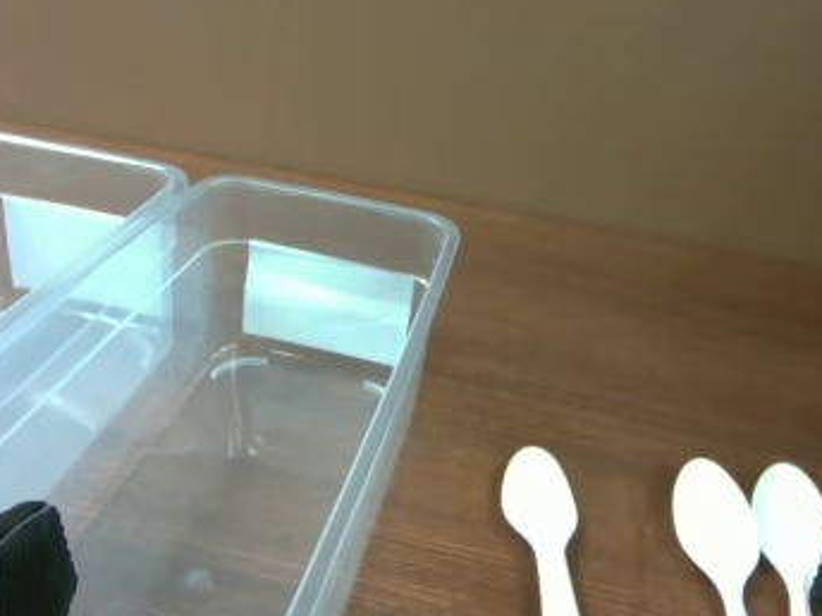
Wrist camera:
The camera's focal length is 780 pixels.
In the photo, the white spoon at (715, 519) is found to the right of the gripper.
